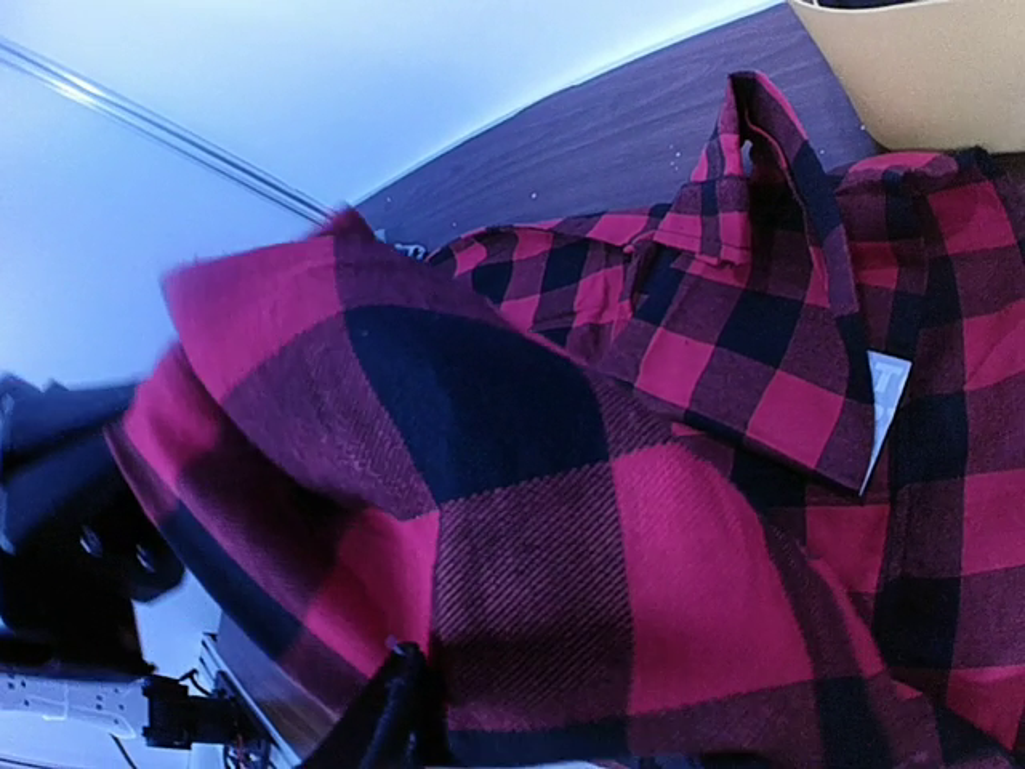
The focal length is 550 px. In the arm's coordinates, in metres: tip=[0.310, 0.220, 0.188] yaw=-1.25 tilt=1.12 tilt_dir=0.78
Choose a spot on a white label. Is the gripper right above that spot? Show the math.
White label: pixel (888, 369)
Spot straight below the gripper: (530, 671)
Gap right in the image ≈ 0.072 m
Gap up in the image ≈ 0.108 m
Image right, in the arm's axes = (cos(yaw), sin(yaw)) = (cos(-1.25), sin(-1.25)) = (0.315, -0.949)
Image up, in the arm's axes = (-sin(yaw), cos(yaw)) = (0.949, 0.315)
Move = gap right × image right + gap up × image up = 0.072 × (0.315, -0.949) + 0.108 × (0.949, 0.315) = (0.125, -0.034) m
Target = tip + move = (0.310, 0.220) + (0.125, -0.034) = (0.435, 0.186) m
Distance to move = √(0.125² + (-0.034)²) = 0.130 m
Lined up (within 0.02 m)? 0.130 ≥ 0.02, so no
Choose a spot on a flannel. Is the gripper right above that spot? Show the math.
Flannel: pixel (739, 300)
Spot straight below the gripper: (530, 671)
Gap right in the image ≈ 0.012 m
Gap up in the image ≈ 0.169 m
Image right, in the arm's axes = (cos(yaw), sin(yaw)) = (cos(-1.25), sin(-1.25)) = (0.315, -0.949)
Image up, in the arm's axes = (-sin(yaw), cos(yaw)) = (0.949, 0.315)
Move = gap right × image right + gap up × image up = 0.012 × (0.315, -0.949) + 0.169 × (0.949, 0.315) = (0.164, 0.042) m
Target = tip + move = (0.310, 0.220) + (0.164, 0.042) = (0.474, 0.262) m
Distance to move = √(0.164² + 0.042²) = 0.169 m
Lined up (within 0.02 m)? 0.169 ≥ 0.02, so no
